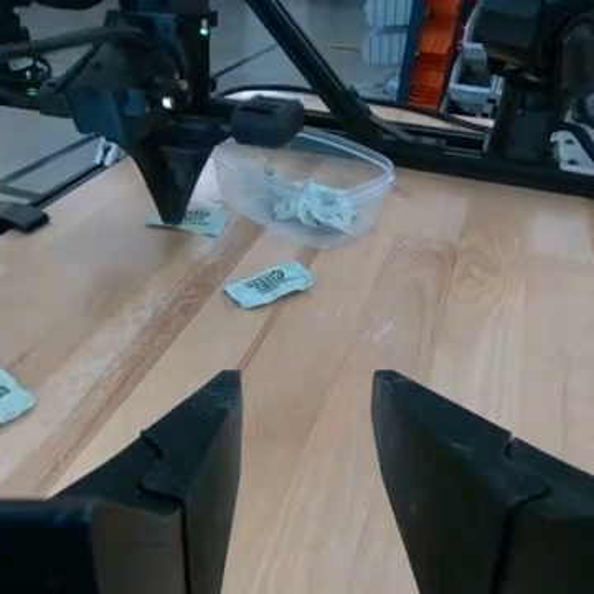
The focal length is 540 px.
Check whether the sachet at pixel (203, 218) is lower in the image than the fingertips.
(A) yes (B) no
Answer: B
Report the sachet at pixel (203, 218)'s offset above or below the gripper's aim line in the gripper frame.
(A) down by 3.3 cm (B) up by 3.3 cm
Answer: A
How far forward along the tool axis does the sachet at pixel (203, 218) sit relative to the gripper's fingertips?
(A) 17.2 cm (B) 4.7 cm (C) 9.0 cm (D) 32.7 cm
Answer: D
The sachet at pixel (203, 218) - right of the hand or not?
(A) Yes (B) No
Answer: B
